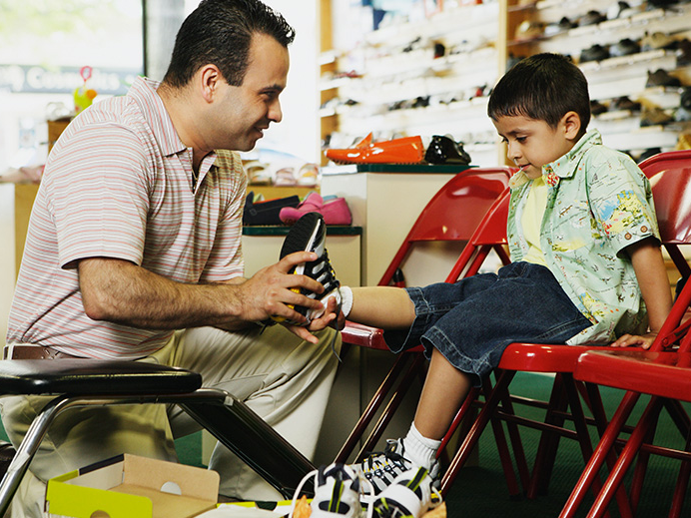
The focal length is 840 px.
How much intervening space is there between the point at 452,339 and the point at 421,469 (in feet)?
1.16

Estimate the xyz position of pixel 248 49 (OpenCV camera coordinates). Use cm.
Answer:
(-21, -45, 182)

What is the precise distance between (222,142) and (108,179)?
32 cm

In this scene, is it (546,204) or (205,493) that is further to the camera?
(546,204)

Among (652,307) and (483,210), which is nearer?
(652,307)

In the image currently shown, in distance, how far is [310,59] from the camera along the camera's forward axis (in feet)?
28.3

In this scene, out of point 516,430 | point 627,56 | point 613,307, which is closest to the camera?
point 613,307

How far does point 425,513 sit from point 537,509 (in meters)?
0.81

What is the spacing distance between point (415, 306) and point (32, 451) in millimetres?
924

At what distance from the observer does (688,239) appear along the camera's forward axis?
1.85 meters

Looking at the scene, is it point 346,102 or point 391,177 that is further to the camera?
point 346,102

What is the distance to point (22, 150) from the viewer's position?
440 centimetres

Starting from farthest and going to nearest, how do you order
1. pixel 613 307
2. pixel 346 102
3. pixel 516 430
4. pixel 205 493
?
pixel 346 102 > pixel 516 430 > pixel 613 307 > pixel 205 493

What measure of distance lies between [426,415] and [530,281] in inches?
16.2

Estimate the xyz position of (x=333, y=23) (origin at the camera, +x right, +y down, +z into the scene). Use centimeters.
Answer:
(-12, -234, 838)

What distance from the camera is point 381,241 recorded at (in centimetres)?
268

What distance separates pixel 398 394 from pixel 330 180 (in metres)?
0.94

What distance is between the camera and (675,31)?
4797 mm

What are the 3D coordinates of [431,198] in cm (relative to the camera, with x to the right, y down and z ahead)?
(28, -19, 268)

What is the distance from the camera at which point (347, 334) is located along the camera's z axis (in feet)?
7.06

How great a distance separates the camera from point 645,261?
1.75 metres

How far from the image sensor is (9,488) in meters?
1.24

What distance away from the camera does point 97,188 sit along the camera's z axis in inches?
64.3
